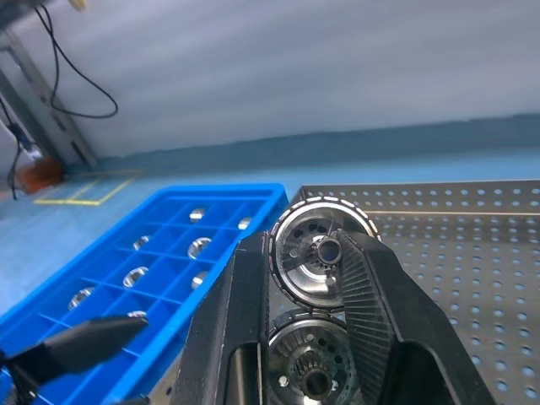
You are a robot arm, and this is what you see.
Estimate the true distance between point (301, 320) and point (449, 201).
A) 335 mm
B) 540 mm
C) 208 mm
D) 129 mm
A) 335 mm
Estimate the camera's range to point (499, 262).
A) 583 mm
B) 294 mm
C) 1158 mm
B) 294 mm
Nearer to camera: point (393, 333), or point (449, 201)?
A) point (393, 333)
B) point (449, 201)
A) point (393, 333)
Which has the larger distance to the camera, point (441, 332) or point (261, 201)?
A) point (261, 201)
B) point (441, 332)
A) point (261, 201)
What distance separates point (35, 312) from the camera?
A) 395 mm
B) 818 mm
A) 395 mm
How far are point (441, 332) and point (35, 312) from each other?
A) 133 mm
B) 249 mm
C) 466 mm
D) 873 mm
C) 466 mm
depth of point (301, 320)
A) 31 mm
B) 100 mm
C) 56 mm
B) 100 mm
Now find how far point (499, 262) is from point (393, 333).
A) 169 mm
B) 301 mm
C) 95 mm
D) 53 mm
B) 301 mm
